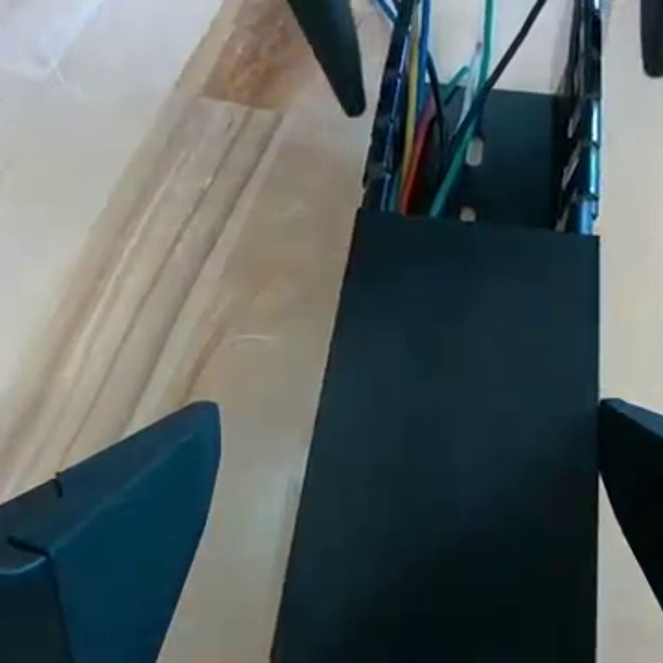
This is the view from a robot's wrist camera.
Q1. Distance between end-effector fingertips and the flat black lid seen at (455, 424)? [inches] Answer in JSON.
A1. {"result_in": 0.4}

